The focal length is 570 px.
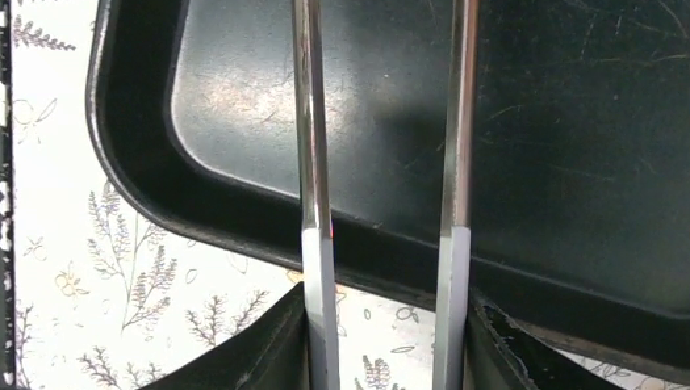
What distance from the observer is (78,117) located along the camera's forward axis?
0.207m

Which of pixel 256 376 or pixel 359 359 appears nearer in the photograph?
pixel 256 376

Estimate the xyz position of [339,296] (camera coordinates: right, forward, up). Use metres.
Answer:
(-0.002, 0.208, -0.037)

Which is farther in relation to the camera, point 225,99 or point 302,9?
point 225,99

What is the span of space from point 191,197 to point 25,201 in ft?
0.228

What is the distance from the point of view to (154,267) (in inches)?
8.45

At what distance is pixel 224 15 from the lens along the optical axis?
0.628 ft

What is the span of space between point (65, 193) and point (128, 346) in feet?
0.203

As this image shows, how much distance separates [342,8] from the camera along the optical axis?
18.6cm

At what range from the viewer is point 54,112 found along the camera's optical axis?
20.7 centimetres

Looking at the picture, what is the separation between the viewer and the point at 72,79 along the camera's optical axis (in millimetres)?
204

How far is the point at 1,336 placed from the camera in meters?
0.228

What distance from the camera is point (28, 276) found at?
0.222m

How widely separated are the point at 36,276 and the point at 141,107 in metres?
0.084

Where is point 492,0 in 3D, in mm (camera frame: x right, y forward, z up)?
(47, 180, 61)

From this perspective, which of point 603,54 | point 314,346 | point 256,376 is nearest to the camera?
point 256,376

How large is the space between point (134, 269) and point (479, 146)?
0.437 feet

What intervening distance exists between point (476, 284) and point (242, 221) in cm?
8.1

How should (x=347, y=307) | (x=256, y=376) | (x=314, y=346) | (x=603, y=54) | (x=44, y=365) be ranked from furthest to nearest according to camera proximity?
(x=44, y=365) > (x=347, y=307) > (x=603, y=54) > (x=314, y=346) > (x=256, y=376)

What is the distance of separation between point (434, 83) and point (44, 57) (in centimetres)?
13.3

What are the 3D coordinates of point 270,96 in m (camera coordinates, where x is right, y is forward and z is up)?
(-0.025, 0.195, 0.033)

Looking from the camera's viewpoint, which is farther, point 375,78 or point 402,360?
point 402,360

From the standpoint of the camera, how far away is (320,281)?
119 millimetres
